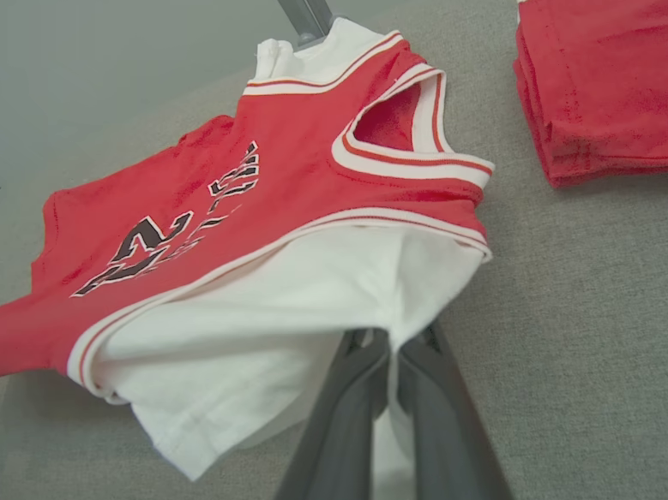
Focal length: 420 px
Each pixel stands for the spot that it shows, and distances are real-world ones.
Input: What's the length of the vector from the point at (98, 92) to the point at (172, 15)?
Output: 272 mm.
Input: Identify whichever of the point at (567, 231) and the point at (540, 438) lies farther from the camera.
Output: The point at (567, 231).
Input: So how far away from us is the point at (128, 72) in this picture?
Output: 883 mm.
